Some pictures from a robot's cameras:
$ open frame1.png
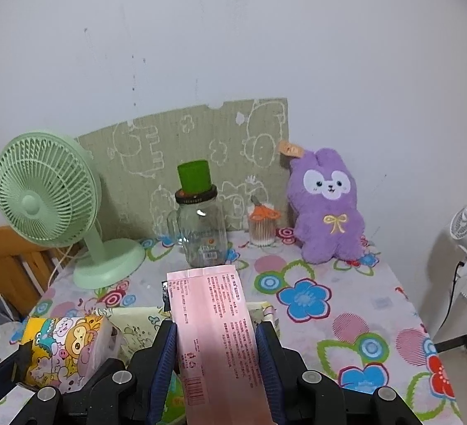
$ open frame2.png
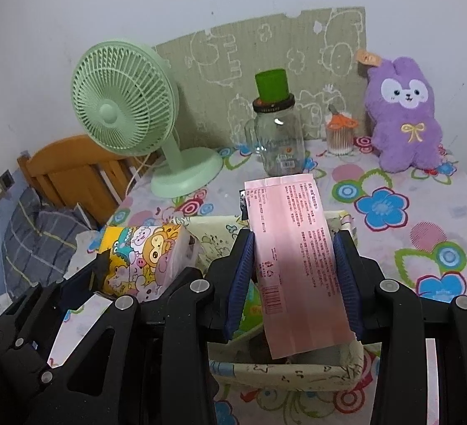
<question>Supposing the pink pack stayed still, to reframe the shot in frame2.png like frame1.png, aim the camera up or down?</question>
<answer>up</answer>
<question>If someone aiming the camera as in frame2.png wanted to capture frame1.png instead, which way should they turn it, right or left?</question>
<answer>right</answer>
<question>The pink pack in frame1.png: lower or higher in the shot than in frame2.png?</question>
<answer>lower</answer>
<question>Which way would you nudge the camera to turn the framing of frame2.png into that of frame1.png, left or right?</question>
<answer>right</answer>
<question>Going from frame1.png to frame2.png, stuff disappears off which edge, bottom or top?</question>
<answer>top</answer>
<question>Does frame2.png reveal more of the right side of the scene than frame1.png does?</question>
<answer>no</answer>
